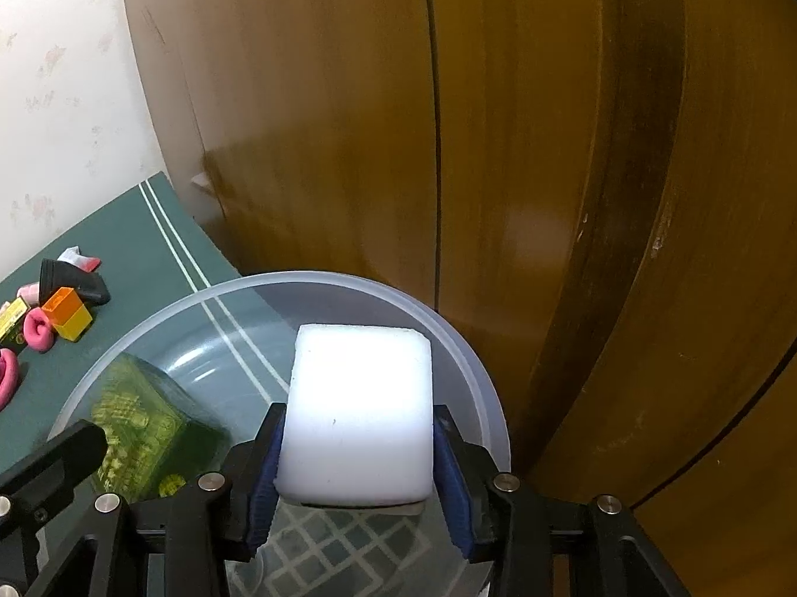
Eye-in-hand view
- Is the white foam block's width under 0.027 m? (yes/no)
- no
